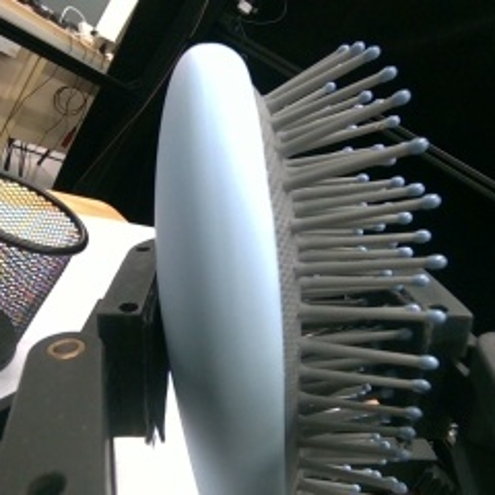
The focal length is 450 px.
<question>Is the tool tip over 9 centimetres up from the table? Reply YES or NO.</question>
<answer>YES</answer>
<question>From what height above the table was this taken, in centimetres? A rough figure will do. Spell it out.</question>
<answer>twenty centimetres</answer>
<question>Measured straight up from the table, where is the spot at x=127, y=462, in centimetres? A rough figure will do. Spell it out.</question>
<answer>zero centimetres</answer>
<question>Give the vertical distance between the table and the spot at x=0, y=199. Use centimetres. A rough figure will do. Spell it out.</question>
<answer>eight centimetres</answer>
